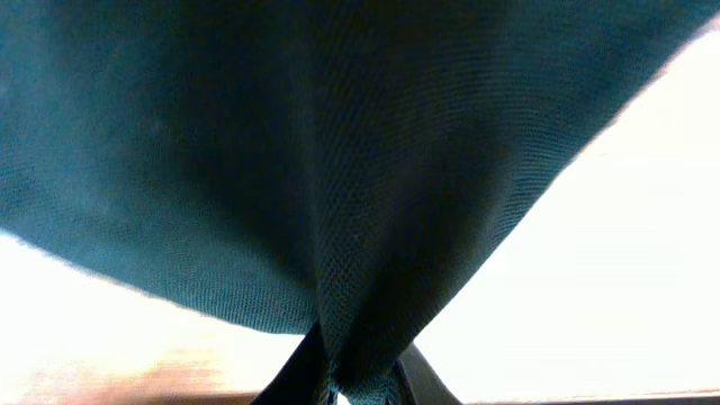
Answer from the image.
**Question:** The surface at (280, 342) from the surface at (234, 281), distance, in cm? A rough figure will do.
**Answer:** 3

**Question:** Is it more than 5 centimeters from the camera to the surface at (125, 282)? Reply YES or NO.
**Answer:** YES

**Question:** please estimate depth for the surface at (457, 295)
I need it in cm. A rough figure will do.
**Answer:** 12

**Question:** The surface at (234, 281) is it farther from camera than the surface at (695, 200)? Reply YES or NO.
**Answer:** YES

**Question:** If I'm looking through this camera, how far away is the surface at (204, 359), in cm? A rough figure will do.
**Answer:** 14

